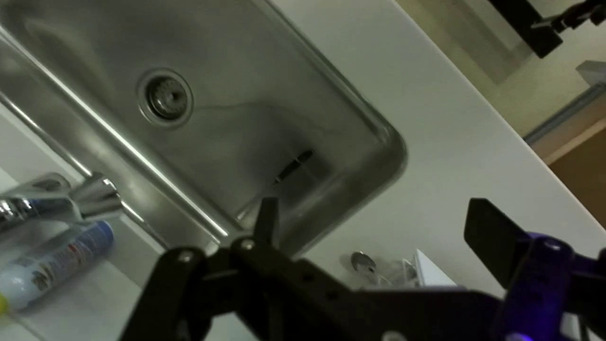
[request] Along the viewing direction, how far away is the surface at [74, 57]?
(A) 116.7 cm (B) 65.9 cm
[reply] B
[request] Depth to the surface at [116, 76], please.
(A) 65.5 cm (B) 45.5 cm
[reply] A
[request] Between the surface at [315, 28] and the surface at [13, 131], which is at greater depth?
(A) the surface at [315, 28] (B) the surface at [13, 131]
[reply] B
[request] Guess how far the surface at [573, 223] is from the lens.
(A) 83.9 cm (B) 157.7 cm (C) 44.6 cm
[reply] C
